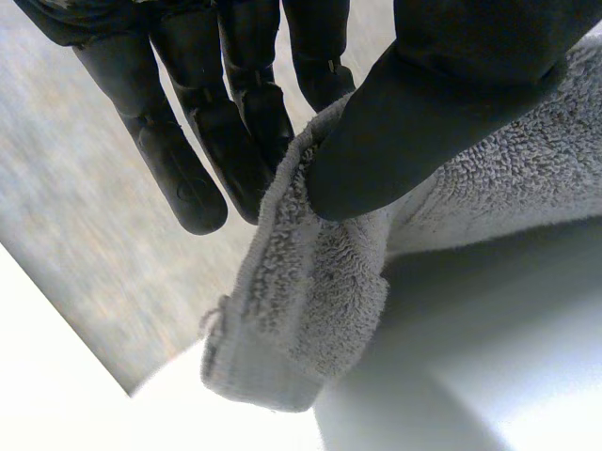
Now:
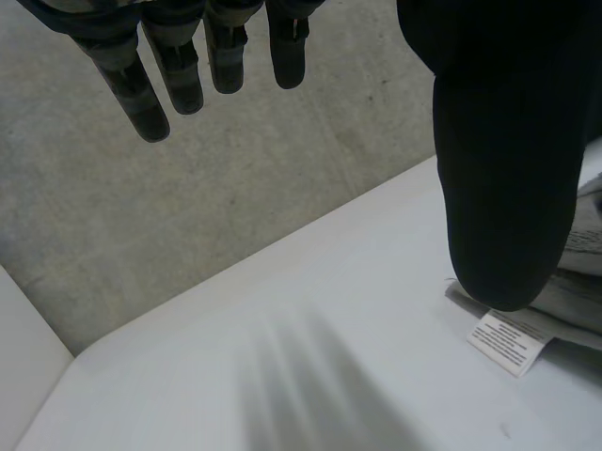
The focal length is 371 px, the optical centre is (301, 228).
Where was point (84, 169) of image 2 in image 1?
[124, 189]
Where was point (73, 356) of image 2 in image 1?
[129, 394]
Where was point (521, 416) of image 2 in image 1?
out of view
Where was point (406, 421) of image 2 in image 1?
out of view
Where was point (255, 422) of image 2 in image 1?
out of view
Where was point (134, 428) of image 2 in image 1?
out of view
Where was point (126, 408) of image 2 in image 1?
out of view
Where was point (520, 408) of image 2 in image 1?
out of view
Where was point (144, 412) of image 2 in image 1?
out of view
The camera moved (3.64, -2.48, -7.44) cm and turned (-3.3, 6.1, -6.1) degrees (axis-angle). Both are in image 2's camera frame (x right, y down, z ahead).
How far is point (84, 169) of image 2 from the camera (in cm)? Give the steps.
Same point in image 1: (124, 189)
Lens distortion: small
With the camera's turn undone = (124, 189) rotated by (3.3, -6.1, 6.1) degrees = (78, 142)
Disparity in y = 142 − 169 = -27 px
Pixels from centre = 142 − 228 = -86 px
Depth = (focal length × move down − pixels from centre × move ahead) ÷ disparity = (371 × (-2.48) − (-86) × (-7.44)) ÷ (-27) = (-920.08 − 639.84) ÷ (-27) = -1559.92 ÷ (-27) = 57.8 cm
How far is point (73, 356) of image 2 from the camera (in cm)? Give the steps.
Same point in image 1: (129, 394)
Lens distortion: small
With the camera's turn undone = (129, 394) rotated by (3.3, -6.1, 6.1) degrees = (67, 356)
Disparity in x = 67 − 73 = -6 px, too small to triangulate
Depth by eye ≈ 61.9 cm
